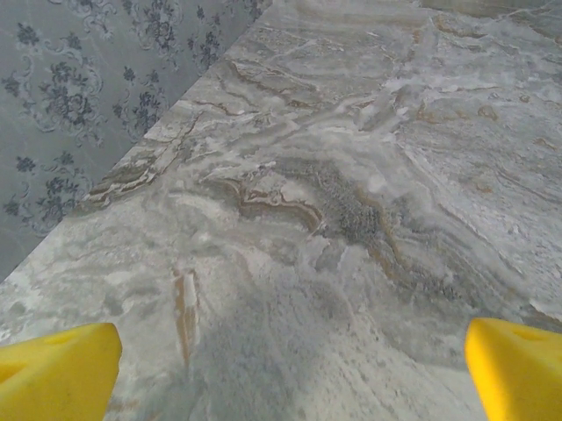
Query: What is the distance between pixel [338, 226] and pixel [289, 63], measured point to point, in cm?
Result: 18
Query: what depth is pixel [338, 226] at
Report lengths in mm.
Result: 208
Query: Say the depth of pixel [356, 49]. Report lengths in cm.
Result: 31
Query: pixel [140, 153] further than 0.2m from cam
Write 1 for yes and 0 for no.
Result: 1
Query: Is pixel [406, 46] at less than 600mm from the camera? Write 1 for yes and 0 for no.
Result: 1
